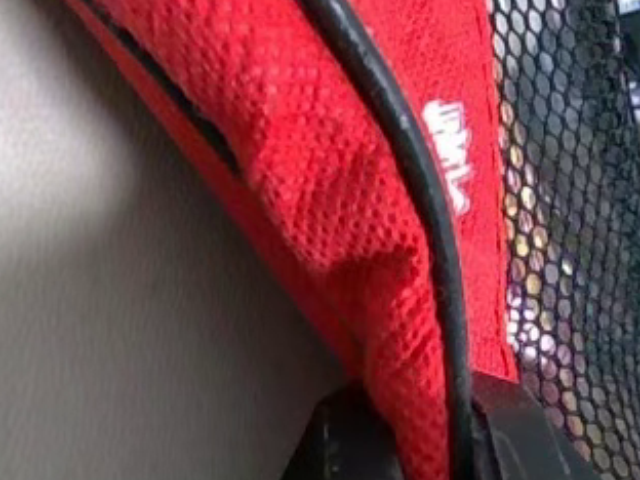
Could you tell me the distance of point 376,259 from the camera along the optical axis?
0.240ft

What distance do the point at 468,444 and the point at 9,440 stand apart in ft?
0.149

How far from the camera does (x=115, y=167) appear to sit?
8.6 cm

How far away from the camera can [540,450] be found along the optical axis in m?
0.072

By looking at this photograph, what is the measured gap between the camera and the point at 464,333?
0.074 metres

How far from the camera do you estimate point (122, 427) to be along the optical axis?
88 mm

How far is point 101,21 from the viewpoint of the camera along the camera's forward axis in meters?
0.079

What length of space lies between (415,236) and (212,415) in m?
0.039

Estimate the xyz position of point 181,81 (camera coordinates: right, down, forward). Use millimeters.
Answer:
(-12, -14, 73)

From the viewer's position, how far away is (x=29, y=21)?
0.263 feet

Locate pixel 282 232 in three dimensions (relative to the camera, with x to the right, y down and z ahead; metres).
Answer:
(-0.004, -0.001, 0.078)

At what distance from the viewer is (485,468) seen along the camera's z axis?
0.229 feet

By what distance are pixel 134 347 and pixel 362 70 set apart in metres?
0.041

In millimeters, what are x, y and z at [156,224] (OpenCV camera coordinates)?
(-18, -2, 90)

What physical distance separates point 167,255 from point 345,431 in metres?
0.031

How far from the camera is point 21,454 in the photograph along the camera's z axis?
8.1 cm
